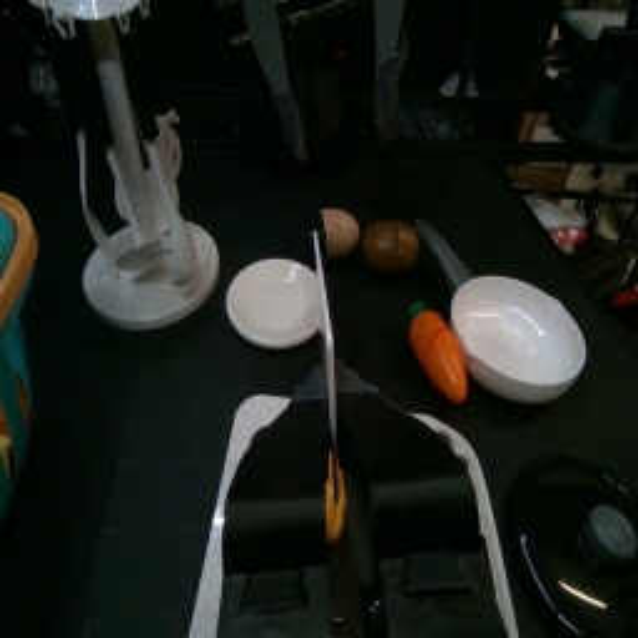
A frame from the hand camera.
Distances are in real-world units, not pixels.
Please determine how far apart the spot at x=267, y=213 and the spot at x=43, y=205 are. 10.5 inches
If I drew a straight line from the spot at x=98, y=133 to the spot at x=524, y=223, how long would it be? That's roughly 18.6 inches.
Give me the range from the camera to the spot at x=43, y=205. The camera is 18.2 inches from the spot at x=43, y=205.
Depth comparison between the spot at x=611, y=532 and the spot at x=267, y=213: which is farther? The spot at x=267, y=213 is the farther one.
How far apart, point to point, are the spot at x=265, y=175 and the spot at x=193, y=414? My estimate is 11.9 inches.
